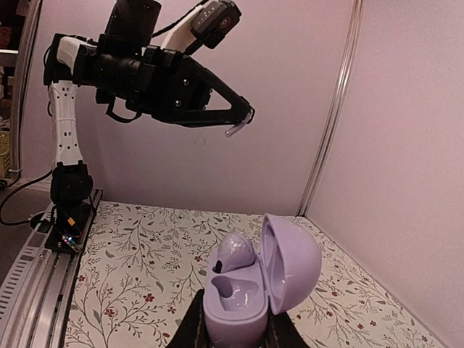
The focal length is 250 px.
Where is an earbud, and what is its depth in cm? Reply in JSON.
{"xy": [235, 251], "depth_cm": 8.6}
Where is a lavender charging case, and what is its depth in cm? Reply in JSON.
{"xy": [283, 277], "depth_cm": 6.8}
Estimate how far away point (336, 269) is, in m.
0.584
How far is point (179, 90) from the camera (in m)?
0.211
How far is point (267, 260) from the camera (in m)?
0.084
